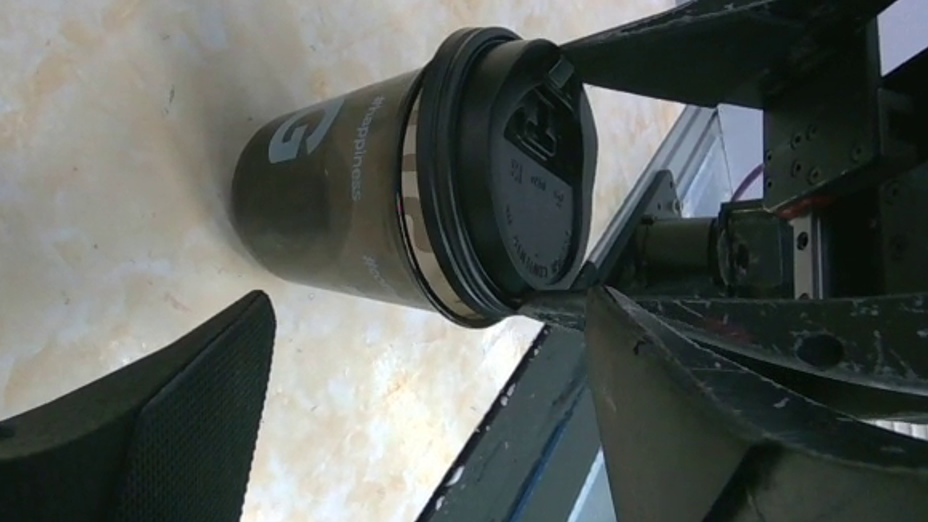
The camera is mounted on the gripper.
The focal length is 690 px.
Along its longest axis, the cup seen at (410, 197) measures 12.3 centimetres.
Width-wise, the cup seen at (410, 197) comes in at 8.0 centimetres.
